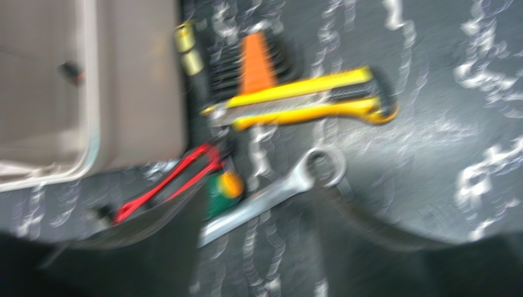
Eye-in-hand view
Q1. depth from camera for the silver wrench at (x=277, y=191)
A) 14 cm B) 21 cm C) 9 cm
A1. B

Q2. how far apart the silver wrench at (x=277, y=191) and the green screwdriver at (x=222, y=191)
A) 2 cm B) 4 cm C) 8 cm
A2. B

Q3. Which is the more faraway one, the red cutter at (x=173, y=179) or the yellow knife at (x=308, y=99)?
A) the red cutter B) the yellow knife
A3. A

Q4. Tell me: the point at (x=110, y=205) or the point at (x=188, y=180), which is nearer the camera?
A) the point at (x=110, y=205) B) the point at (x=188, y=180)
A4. B

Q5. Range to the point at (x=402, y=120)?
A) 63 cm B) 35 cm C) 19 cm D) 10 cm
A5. C

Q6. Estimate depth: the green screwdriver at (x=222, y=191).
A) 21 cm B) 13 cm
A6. A

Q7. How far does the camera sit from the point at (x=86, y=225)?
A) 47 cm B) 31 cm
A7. B

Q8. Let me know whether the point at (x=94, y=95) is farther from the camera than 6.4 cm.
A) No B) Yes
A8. B

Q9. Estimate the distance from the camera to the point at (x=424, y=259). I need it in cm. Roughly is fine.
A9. 5 cm.

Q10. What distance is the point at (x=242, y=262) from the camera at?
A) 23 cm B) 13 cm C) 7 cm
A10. A

